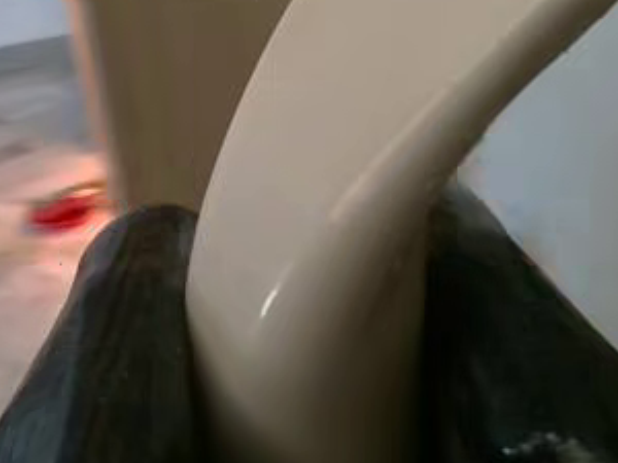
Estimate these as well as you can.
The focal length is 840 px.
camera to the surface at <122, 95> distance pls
98.7 cm from the camera.
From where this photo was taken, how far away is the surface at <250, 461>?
It's 6.7 cm away.
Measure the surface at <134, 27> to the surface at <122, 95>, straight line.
Estimated: 8.6 cm.
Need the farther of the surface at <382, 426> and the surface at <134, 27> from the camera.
The surface at <134, 27> lies farther out.
